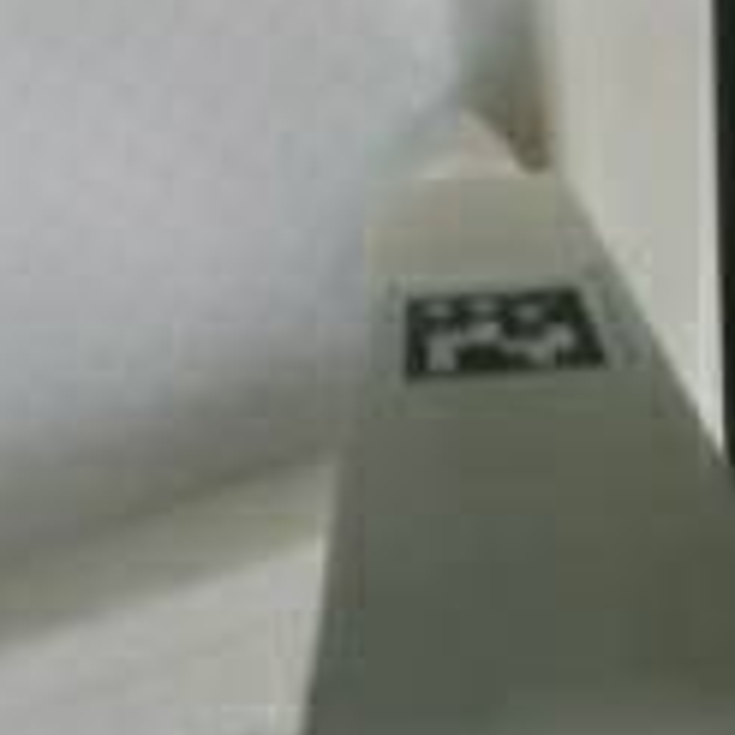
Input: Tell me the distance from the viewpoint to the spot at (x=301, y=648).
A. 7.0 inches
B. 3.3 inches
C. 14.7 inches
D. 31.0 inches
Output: A
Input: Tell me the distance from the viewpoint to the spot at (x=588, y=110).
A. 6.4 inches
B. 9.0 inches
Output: A
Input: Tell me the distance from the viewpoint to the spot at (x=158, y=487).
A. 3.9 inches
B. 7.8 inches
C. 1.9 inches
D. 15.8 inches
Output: B
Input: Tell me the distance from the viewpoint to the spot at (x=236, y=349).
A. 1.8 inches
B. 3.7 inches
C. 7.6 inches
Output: C
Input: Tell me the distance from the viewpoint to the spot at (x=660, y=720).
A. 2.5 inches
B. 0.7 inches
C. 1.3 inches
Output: A
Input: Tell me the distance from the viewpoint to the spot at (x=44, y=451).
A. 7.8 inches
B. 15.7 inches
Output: A
